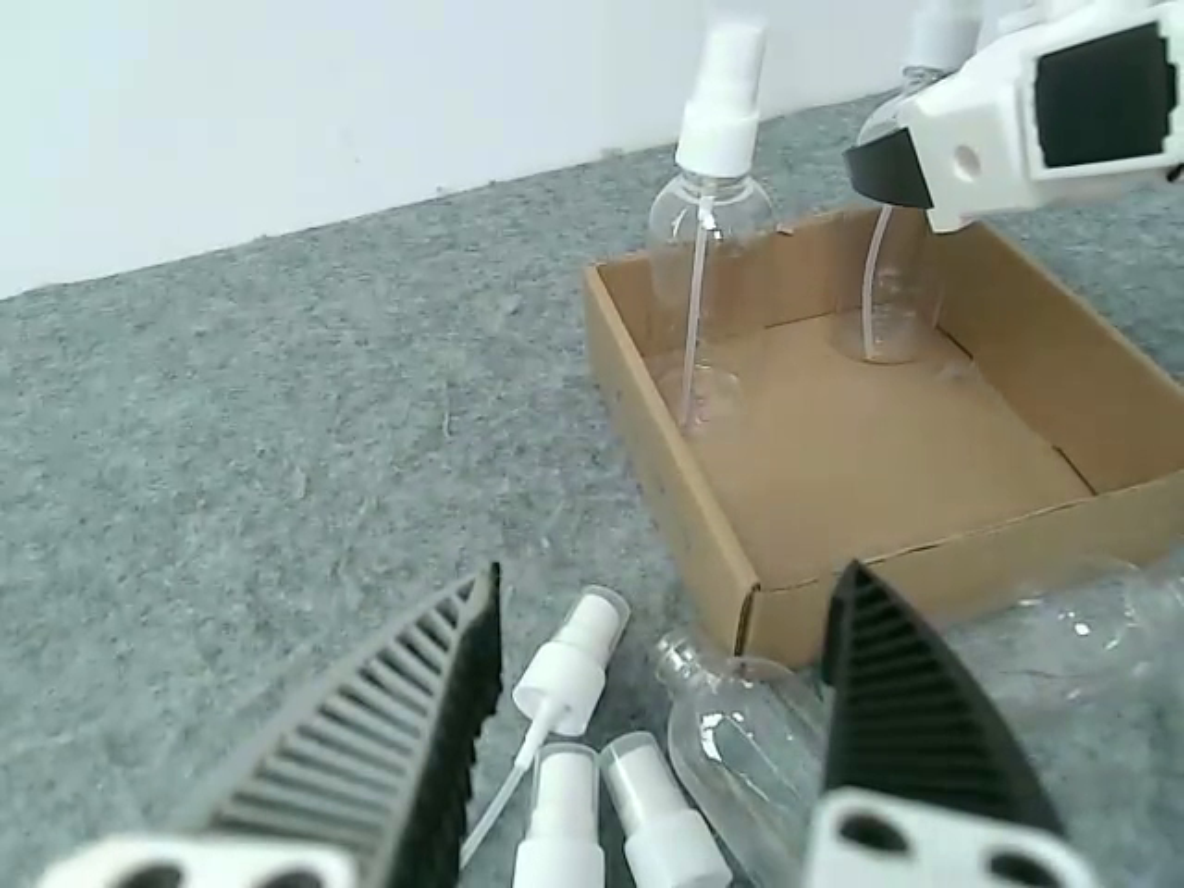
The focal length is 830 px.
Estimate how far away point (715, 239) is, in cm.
25.1
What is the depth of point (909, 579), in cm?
21.8
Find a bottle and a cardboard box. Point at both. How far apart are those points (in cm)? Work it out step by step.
Bottle: at (713, 221), depth ~ 24.7 cm
Cardboard box: at (1005, 457), depth ~ 28.2 cm
Gap in the image plane ~ 12.5 cm
Depth gap = 28.2 - 24.7 = 3.5 cm
Distance = sqrt(gap in the image plane**2 + depth gap**2) = sqrt(12.5**2 + 3.5**2) = 13.0 cm
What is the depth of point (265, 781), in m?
0.08
